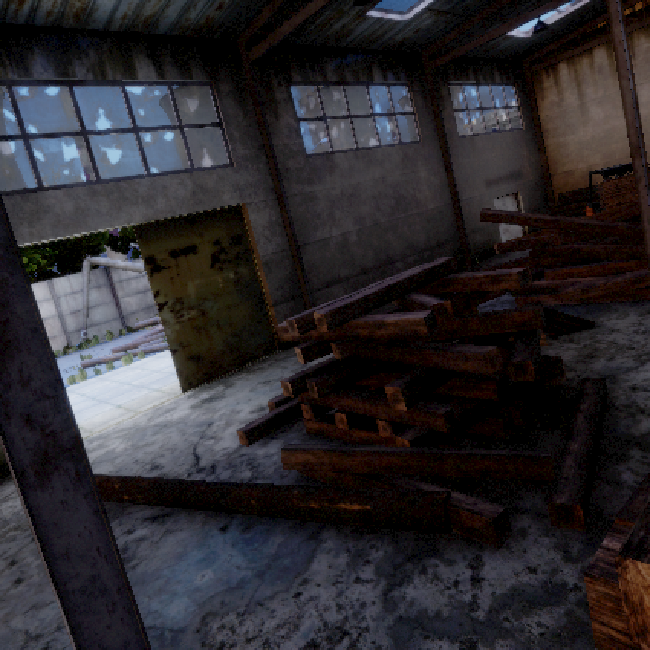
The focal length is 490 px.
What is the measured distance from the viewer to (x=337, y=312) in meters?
6.11

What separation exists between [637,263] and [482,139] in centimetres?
1107

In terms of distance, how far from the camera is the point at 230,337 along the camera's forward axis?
11889 millimetres

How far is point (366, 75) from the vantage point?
15.0 metres

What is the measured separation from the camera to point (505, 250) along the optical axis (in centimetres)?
1193

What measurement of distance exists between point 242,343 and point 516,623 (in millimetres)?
9422

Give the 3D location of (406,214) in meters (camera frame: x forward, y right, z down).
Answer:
(16.19, 2.66, -3.72)

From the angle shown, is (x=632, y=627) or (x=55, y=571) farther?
(x=55, y=571)

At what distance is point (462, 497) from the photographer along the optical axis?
4.48m

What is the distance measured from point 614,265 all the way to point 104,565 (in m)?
11.3

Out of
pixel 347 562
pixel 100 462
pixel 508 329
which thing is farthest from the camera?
pixel 100 462

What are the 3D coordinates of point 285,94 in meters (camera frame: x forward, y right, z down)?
(12.85, -1.10, -6.29)

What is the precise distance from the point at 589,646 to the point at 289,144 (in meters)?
12.2

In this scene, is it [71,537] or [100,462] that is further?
[100,462]

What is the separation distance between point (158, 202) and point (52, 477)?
953 cm

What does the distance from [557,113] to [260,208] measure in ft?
55.4

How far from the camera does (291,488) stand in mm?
5168

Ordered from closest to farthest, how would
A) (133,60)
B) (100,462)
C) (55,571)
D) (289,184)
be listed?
(55,571) → (100,462) → (133,60) → (289,184)

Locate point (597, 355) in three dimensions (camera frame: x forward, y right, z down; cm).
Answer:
(751, 404, 42)

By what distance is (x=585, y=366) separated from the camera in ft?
23.8

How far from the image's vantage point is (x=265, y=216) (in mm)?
12359

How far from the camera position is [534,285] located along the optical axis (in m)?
11.1

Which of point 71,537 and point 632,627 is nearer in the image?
point 632,627
